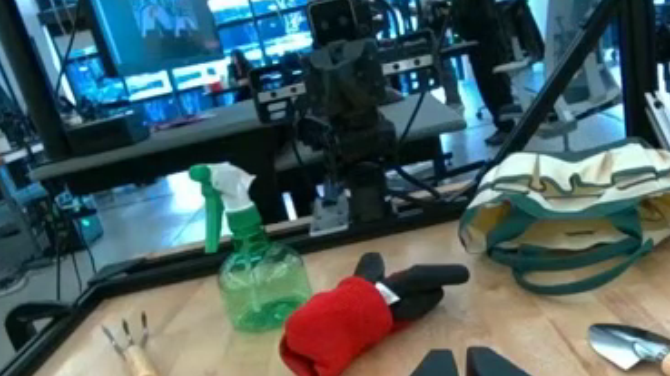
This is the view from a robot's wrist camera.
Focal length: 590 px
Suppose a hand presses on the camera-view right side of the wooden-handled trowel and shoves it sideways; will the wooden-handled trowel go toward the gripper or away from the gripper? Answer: toward the gripper
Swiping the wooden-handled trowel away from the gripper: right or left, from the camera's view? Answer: right
